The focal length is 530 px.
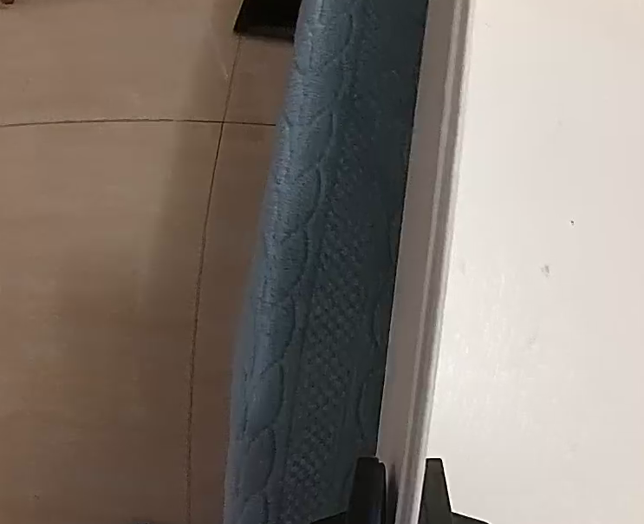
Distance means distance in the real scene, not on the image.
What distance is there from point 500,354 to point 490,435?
29 millimetres

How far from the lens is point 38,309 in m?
0.843

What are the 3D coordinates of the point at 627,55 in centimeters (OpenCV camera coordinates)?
(12.4, -9.3, 18.8)

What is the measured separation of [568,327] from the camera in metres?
0.173

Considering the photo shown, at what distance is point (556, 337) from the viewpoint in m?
0.173

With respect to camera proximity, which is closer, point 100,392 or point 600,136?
point 600,136

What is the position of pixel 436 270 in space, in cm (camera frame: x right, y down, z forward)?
(2.0, 0.1, 9.4)

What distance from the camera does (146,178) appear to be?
0.878 metres

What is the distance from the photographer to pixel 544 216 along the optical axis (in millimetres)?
178

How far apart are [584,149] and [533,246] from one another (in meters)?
0.046

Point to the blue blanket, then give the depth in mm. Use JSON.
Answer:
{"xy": [322, 211], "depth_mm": 181}

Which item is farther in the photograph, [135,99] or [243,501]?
[135,99]

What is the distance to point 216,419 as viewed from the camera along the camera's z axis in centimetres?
82.4

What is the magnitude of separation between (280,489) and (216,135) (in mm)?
798

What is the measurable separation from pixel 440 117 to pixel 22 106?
1048mm

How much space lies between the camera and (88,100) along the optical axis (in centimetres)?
89.8

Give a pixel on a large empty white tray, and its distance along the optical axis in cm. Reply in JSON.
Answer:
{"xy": [619, 245], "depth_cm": 17.8}

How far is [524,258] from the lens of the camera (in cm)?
17.6
